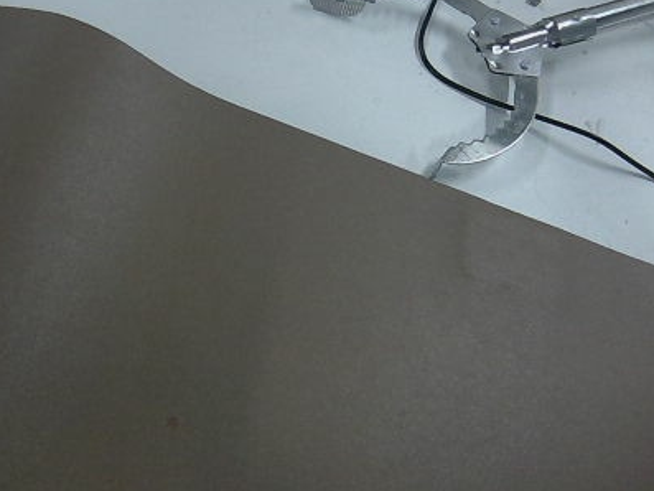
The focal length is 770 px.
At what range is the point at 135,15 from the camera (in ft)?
1.36

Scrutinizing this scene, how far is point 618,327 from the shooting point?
28.3 centimetres

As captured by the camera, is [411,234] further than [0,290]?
Yes

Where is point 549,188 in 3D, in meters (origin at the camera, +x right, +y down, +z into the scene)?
(0.130, -0.033, 0.453)

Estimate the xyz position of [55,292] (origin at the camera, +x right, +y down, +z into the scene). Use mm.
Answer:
(-79, 14, 221)

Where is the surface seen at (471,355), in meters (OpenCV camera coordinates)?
(0.048, 0.036, 0.258)

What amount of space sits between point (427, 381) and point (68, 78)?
156 millimetres

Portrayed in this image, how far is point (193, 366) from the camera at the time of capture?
0.23m

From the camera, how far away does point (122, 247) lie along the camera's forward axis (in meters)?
0.23

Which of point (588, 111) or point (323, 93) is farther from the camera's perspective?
point (588, 111)

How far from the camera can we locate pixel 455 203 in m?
0.28

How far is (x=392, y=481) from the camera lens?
0.23m

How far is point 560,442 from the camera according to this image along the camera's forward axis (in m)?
0.25

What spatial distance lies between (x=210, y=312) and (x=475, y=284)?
0.314 feet

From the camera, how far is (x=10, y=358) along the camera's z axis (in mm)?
209

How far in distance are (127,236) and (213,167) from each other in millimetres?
40

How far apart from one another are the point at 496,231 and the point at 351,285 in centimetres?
6.5

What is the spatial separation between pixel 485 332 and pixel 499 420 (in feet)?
0.10

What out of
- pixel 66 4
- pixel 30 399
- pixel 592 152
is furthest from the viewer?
pixel 592 152

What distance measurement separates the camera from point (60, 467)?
201 mm

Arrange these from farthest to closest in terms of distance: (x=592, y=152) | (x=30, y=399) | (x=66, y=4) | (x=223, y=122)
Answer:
(x=592, y=152)
(x=66, y=4)
(x=223, y=122)
(x=30, y=399)

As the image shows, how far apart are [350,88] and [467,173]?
8.3cm

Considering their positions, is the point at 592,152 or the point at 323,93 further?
the point at 592,152
